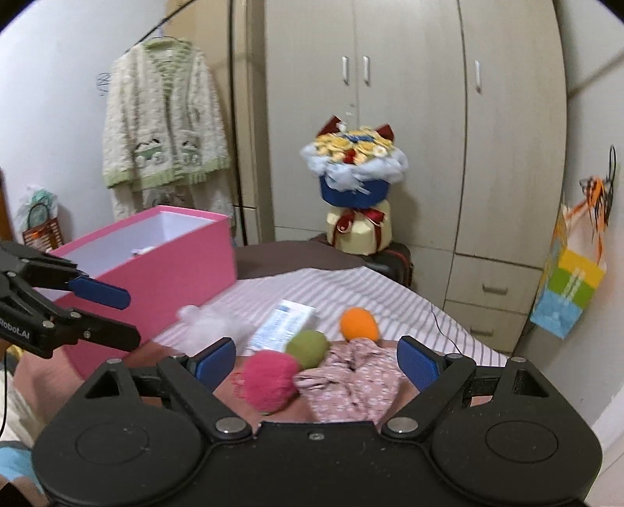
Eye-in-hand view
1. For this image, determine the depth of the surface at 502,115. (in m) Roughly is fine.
Approximately 0.64 m.
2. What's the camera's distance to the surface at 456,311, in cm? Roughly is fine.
Estimated at 100 cm.
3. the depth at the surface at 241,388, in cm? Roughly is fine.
Roughly 27 cm from the viewpoint.
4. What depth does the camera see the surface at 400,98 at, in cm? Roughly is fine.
Roughly 76 cm.
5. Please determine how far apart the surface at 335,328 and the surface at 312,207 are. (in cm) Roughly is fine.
Best guess: 78 cm.
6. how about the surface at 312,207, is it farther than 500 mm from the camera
yep
